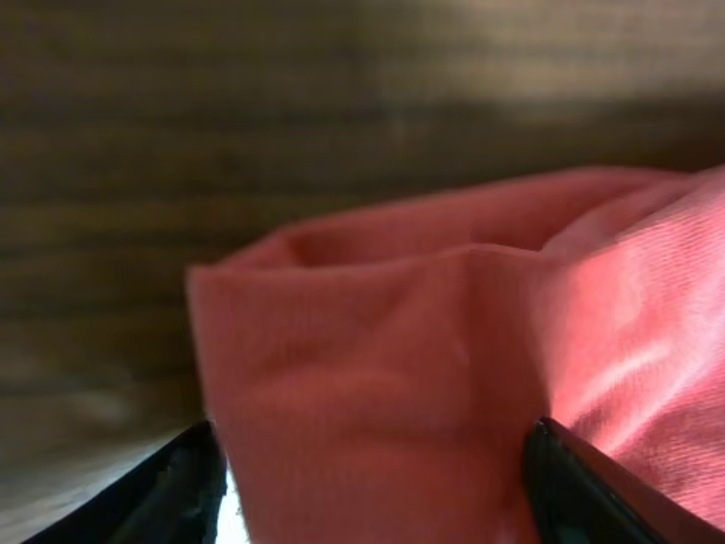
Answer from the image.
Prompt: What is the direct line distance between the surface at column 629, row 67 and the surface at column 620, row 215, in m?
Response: About 0.04 metres

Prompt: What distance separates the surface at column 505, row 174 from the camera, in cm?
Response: About 12 centimetres

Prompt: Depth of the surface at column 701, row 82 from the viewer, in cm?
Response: About 14 centimetres

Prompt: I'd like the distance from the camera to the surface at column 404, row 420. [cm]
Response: About 10 centimetres

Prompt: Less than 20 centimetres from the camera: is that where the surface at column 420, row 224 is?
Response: Yep

